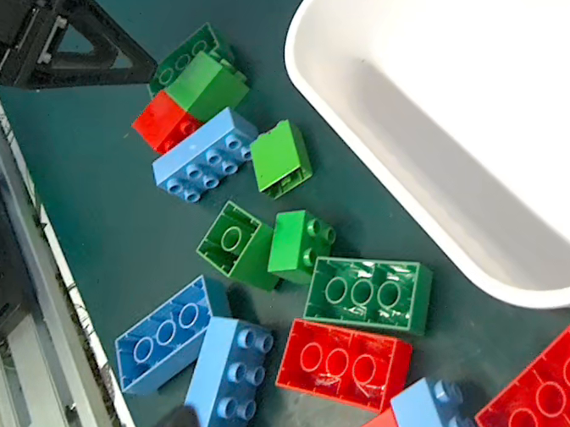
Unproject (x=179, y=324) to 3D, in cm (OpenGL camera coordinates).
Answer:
(-5.3, -5.7, -38.1)

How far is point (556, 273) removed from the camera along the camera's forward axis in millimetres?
269

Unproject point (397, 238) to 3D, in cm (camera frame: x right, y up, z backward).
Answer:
(6.7, -1.4, -33.6)

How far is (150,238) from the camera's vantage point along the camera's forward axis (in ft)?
1.494

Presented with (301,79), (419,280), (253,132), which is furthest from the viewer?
(253,132)

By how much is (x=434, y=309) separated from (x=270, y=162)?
0.481ft

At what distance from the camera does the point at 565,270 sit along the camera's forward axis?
267 mm

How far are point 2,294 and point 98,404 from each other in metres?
0.124

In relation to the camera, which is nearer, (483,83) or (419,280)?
(419,280)

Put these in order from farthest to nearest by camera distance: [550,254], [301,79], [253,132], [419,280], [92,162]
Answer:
[92,162], [253,132], [301,79], [419,280], [550,254]

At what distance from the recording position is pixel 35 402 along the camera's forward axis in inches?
18.16

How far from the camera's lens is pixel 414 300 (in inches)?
11.60

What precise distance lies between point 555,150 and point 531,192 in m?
0.026

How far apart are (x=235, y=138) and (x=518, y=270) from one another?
0.681 ft

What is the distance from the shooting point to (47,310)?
0.487 meters

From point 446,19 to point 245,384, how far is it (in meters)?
0.239

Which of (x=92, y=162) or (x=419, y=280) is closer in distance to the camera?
(x=419, y=280)

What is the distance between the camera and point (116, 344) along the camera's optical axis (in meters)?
0.400

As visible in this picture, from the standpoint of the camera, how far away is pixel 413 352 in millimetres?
309

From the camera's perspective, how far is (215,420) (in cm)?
33.5

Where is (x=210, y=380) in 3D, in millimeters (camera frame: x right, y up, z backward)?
(-32, -78, -339)

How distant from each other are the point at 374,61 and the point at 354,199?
0.299 feet

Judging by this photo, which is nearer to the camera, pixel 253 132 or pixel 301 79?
pixel 301 79
